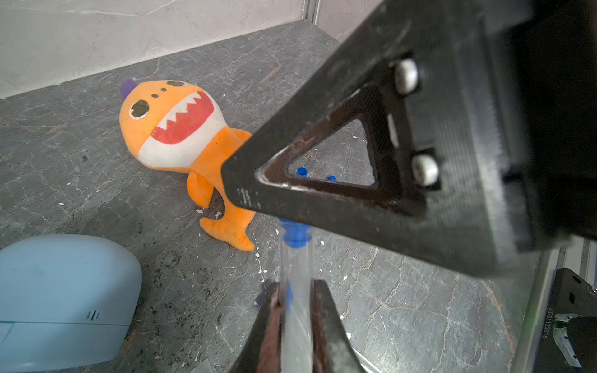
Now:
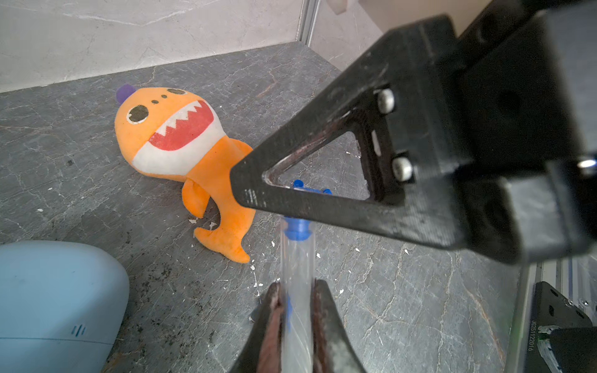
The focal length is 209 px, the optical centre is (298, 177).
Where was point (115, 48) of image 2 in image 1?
[119, 41]
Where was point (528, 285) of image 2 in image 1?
[548, 272]
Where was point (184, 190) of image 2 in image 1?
[189, 182]
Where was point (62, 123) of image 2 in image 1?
[75, 121]
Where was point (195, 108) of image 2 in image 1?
[194, 100]
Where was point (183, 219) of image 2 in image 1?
[191, 209]
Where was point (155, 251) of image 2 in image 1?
[165, 240]
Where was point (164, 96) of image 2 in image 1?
[164, 89]
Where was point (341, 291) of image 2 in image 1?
[345, 277]
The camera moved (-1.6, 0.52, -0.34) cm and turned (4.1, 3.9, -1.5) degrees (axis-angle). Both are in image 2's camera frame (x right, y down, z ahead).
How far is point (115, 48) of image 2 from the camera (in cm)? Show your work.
In image 1: (119, 41)
Lens distortion: small, but non-square pixels can throw off triangulation
Depth ≈ 38.4 cm
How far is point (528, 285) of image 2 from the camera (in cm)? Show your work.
In image 1: (548, 272)
Lens distortion: small, but non-square pixels can throw off triangulation
Depth ≈ 32.2 cm
